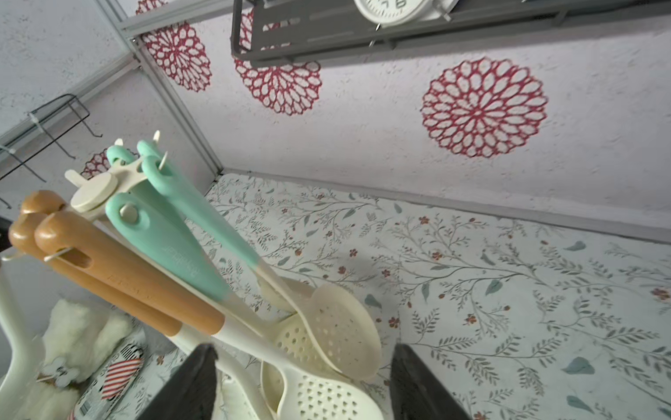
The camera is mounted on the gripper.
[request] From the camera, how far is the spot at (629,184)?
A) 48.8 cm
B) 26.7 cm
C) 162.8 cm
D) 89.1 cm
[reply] A
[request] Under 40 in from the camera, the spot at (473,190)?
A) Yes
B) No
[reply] A
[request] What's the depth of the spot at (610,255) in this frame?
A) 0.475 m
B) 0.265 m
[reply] A
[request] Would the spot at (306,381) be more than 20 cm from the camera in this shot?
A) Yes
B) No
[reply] A
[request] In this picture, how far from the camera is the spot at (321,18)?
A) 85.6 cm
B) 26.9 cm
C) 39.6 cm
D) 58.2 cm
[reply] C
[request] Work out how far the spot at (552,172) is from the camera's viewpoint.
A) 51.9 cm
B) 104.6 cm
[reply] A
